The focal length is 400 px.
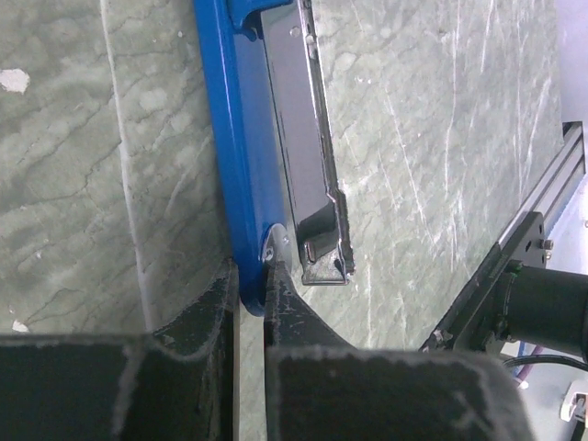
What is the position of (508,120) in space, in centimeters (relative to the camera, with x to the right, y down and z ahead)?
(18.2, -8.5, 34.4)

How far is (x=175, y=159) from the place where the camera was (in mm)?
138

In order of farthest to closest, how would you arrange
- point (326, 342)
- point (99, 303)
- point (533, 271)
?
point (533, 271), point (99, 303), point (326, 342)

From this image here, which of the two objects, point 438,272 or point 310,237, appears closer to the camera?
point 310,237

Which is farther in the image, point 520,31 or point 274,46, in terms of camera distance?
point 520,31

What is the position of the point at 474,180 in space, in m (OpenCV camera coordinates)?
(0.136, -0.030, 0.306)

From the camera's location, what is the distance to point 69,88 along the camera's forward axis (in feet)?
0.371

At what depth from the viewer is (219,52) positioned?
12.4 centimetres

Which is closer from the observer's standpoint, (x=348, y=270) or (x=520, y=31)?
(x=348, y=270)

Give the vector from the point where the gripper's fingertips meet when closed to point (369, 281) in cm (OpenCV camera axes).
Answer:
(5.5, 1.6, 7.4)

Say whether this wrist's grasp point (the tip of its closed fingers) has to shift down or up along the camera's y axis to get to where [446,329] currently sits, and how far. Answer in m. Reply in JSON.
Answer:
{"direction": "down", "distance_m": 0.061}

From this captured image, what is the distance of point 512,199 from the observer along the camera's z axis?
0.365 m

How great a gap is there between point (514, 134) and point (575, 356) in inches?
7.34

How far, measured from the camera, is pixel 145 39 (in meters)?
0.128

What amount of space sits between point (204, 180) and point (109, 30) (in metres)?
0.057

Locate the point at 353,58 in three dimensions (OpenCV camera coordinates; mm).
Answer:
(29, -81, 200)

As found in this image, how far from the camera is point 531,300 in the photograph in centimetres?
31.1

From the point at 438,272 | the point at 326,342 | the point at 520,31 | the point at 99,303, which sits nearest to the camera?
the point at 326,342

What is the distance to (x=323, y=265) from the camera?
136 millimetres

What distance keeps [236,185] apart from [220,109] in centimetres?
2.5

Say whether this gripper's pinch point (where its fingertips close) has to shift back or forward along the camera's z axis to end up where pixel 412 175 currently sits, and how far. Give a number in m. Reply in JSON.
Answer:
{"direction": "forward", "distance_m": 0.097}

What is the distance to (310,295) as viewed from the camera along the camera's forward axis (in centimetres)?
19.1

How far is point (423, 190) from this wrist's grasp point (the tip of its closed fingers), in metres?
0.147

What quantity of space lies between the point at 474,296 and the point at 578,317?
0.223 feet

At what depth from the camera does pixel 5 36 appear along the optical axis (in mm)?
102

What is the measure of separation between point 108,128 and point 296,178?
0.061 meters

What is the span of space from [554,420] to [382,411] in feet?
2.138
